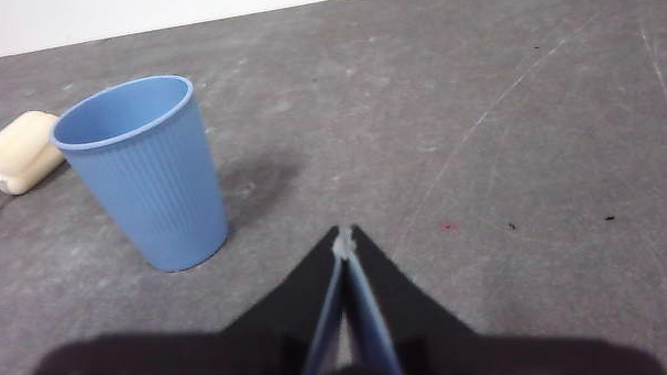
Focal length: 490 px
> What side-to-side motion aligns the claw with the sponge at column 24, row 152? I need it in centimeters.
28.2cm left
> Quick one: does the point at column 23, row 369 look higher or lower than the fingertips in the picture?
lower
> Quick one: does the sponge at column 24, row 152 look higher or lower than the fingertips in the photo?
higher
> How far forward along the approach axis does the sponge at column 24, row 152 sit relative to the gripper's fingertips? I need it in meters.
0.293m
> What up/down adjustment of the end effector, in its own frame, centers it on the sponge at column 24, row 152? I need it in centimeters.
9.5cm down
